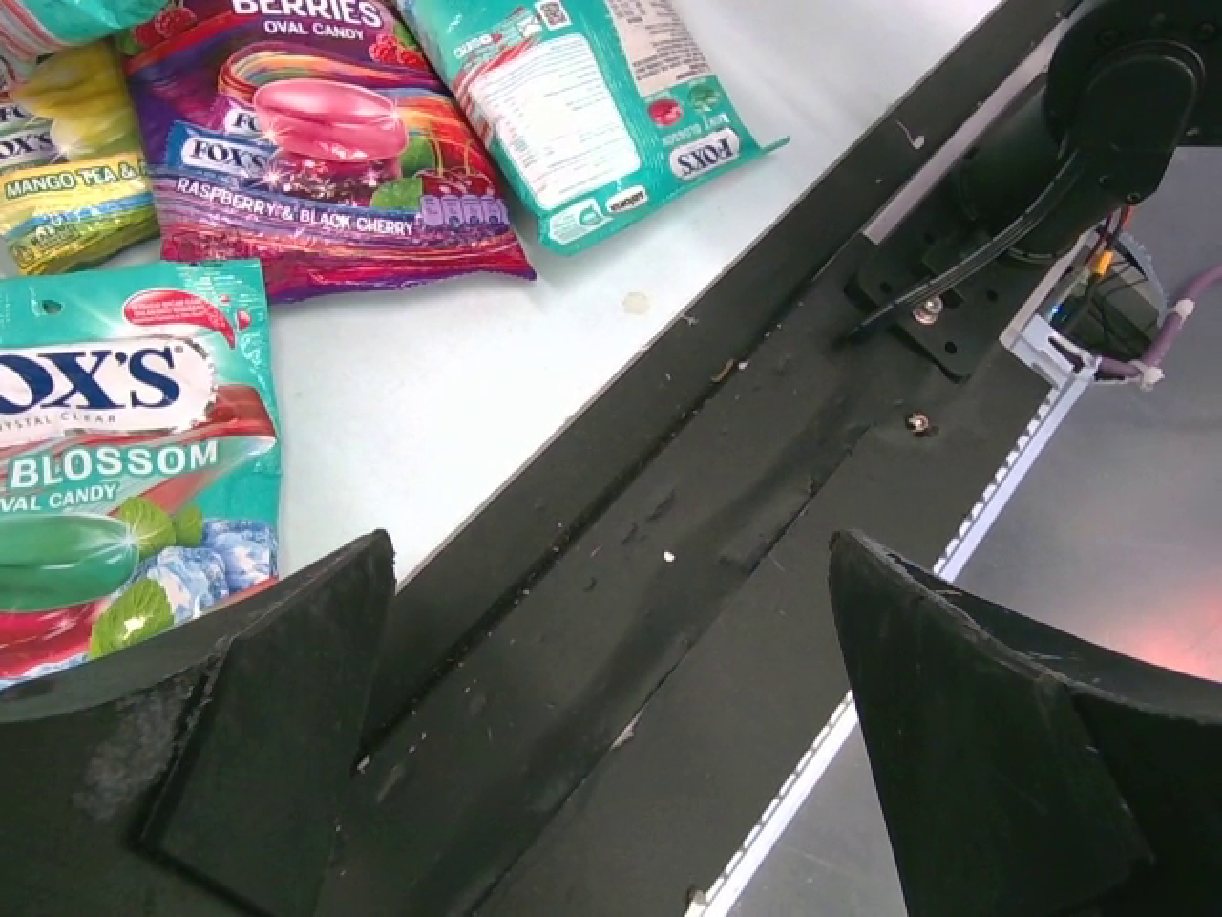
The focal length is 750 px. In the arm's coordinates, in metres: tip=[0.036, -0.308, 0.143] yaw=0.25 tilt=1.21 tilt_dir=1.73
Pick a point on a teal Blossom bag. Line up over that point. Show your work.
Teal Blossom bag: at (115, 459)
Going straight down, the gripper lands at: (527, 625)
Gap right in the picture ≈ -0.135 m
Gap up in the picture ≈ 0.046 m
Picture right, in the arm's axes = (cos(yaw), sin(yaw)) = (cos(0.25), sin(0.25)) = (0.969, 0.247)
Picture up, in the arm's axes = (-sin(yaw), cos(yaw)) = (-0.247, 0.969)
Move = gap right × picture right + gap up × picture up = -0.135 × (0.969, 0.247) + 0.046 × (-0.247, 0.969) = (-0.142, 0.011) m
New position = tip + move = (0.036, -0.308) + (-0.142, 0.011) = (-0.106, -0.297) m
Length of the move = √((-0.142)² + 0.011²) = 0.142 m
Lined up already (within 0.02 m)? 0.142 ≥ 0.02, so no
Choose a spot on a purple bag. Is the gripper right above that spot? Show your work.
Purple bag: at (316, 134)
Going straight down, the gripper lands at: (527, 625)
Gap right in the picture ≈ -0.086 m
Gap up in the picture ≈ 0.167 m
Picture right, in the arm's axes = (cos(yaw), sin(yaw)) = (cos(0.25), sin(0.25)) = (0.969, 0.247)
Picture up, in the arm's axes = (-sin(yaw), cos(yaw)) = (-0.247, 0.969)
Move = gap right × picture right + gap up × picture up = -0.086 × (0.969, 0.247) + 0.167 × (-0.247, 0.969) = (-0.125, 0.141) m
New position = tip + move = (0.036, -0.308) + (-0.125, 0.141) = (-0.089, -0.167) m
Length of the move = √((-0.125)² + 0.141²) = 0.188 m
Lined up (within 0.02 m)? 0.188 ≥ 0.02, so no
